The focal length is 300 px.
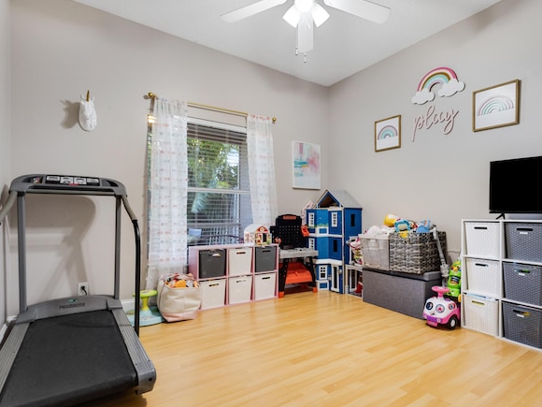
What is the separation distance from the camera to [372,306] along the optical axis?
3.18 metres

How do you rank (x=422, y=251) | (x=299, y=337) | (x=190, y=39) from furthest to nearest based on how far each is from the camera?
1. (x=190, y=39)
2. (x=422, y=251)
3. (x=299, y=337)

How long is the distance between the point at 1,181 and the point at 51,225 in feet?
1.75

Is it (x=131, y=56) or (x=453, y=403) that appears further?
(x=131, y=56)

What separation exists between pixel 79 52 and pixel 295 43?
213cm

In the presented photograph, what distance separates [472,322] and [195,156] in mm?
3097

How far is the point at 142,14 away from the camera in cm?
296

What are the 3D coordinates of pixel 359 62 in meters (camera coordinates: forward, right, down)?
(3.82, 1.10, -1.75)

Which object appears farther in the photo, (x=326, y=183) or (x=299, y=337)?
(x=326, y=183)

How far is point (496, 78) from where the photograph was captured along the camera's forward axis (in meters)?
2.72

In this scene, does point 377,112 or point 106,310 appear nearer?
point 106,310

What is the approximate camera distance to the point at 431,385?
1.68 m

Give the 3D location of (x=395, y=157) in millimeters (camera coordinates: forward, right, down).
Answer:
(3590, 1472, -536)

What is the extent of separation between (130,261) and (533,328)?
3.37 metres

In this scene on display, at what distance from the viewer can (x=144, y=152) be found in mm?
3100

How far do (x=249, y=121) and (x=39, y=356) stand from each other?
9.61 feet

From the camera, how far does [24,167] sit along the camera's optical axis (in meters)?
2.56

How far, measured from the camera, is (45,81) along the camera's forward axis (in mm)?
2640

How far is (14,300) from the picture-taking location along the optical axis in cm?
246

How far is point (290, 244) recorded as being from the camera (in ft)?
12.7

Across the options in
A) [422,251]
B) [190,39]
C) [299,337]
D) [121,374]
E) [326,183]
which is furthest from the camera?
[326,183]

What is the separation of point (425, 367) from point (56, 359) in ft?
7.00

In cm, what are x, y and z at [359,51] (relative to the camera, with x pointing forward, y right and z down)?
(357, 103, -176)
